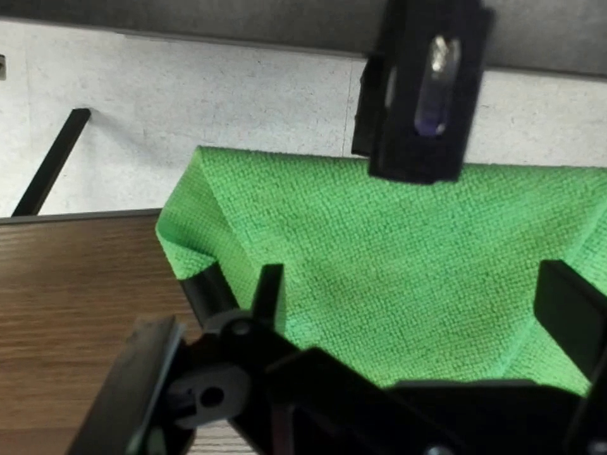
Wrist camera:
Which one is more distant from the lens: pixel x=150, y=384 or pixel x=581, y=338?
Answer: pixel x=581, y=338
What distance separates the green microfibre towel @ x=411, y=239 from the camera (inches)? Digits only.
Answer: 7.4
